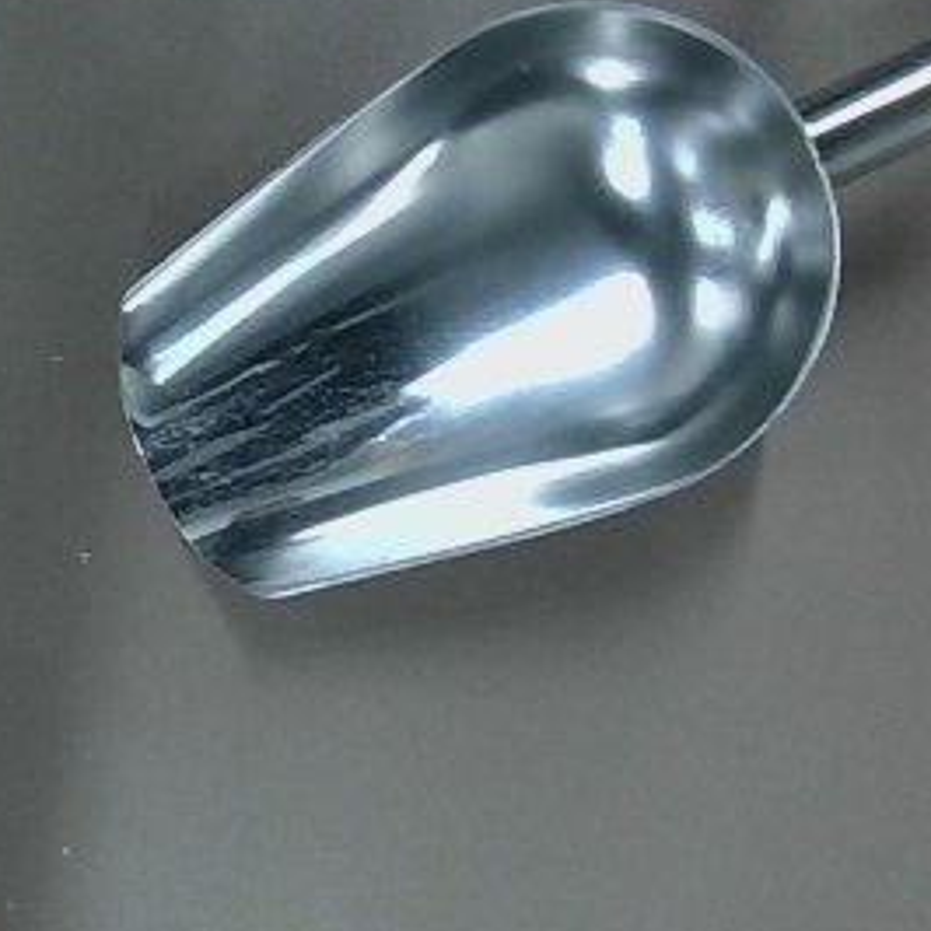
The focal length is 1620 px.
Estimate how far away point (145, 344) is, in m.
0.34
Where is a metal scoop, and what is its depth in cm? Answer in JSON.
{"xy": [484, 351], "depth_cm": 32.9}
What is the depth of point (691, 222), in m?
0.33
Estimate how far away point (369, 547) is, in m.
0.33
